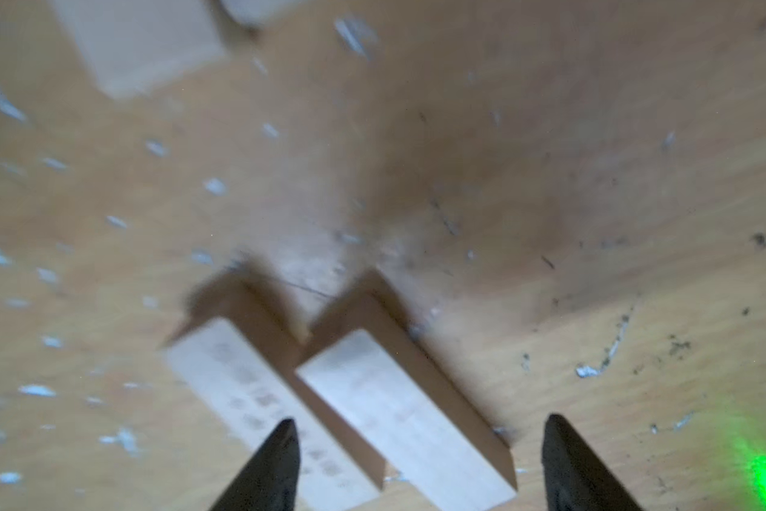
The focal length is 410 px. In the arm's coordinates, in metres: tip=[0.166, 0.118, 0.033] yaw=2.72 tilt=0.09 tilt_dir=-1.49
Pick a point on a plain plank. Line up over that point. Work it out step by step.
Plain plank: pixel (408, 432)
Where the gripper would land: (411, 400)
Gap right in the image: about 0.000 m
Gap up in the image: about -0.011 m
Image right, in the arm's axes = (cos(yaw), sin(yaw)) = (cos(2.72), sin(2.72)) = (-0.912, 0.409)
Image up, in the arm's axes = (-sin(yaw), cos(yaw)) = (-0.409, -0.912)
Move = gap right * image right + gap up * image up = 0.000 * (-0.912, 0.409) + (-0.011) * (-0.409, -0.912) = (0.004, 0.010) m
Target = tip + move = (0.166, 0.118) + (0.004, 0.010) = (0.170, 0.128) m
Length of the move = sqrt(0.004^2 + 0.010^2) = 0.011 m
Already lined up (within 0.02 m)? 0.011 < 0.02, so yes
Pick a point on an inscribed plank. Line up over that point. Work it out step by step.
Inscribed plank: pixel (250, 402)
Where the gripper would land: (411, 400)
Gap right in the image: about -0.044 m
Gap up in the image: about -0.004 m
Image right, in the arm's axes = (cos(yaw), sin(yaw)) = (cos(2.72), sin(2.72)) = (-0.912, 0.409)
Image up, in the arm's axes = (-sin(yaw), cos(yaw)) = (-0.409, -0.912)
Move = gap right * image right + gap up * image up = -0.044 * (-0.912, 0.409) + (-0.004) * (-0.409, -0.912) = (0.042, -0.014) m
Target = tip + move = (0.166, 0.118) + (0.042, -0.014) = (0.208, 0.104) m
Length of the move = sqrt(0.042^2 + (-0.014)^2) = 0.044 m
Already lined up (within 0.02 m)? 0.044 >= 0.02, so no
